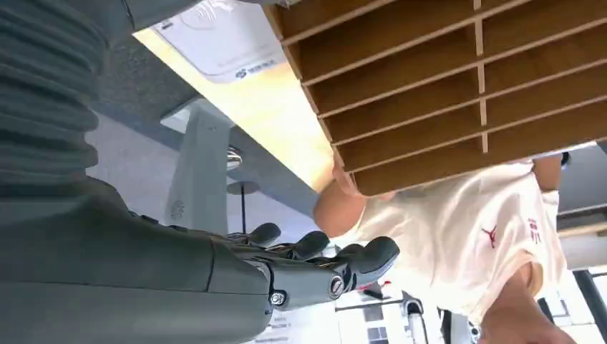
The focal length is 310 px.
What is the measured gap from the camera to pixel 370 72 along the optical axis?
0.199 meters

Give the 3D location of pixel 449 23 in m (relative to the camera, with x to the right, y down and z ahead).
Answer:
(0.076, -0.079, 0.162)

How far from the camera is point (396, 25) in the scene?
17.3 cm

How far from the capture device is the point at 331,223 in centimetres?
63.9

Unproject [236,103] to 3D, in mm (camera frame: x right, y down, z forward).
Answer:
(-75, -79, 345)

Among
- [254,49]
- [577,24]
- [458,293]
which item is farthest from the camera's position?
[458,293]

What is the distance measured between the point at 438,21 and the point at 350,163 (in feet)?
0.359

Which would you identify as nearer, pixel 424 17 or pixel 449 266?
pixel 424 17

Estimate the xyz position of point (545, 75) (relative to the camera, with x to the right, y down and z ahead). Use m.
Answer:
(0.143, -0.058, 0.181)

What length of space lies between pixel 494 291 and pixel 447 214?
0.639 feet

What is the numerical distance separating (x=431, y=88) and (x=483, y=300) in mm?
675

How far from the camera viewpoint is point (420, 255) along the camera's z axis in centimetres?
73.2

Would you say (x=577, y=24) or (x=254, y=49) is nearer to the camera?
(x=577, y=24)

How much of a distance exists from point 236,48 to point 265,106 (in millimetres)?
122

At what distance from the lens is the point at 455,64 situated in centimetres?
17.9

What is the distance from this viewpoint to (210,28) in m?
0.217

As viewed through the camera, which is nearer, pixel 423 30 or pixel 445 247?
pixel 423 30

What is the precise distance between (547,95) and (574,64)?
25mm

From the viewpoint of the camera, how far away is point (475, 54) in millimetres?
175

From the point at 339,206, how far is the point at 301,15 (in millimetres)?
486

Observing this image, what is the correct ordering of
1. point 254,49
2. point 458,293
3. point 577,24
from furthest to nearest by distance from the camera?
point 458,293, point 254,49, point 577,24

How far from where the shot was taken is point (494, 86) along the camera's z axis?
7.46 inches

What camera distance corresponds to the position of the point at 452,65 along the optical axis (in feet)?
0.587
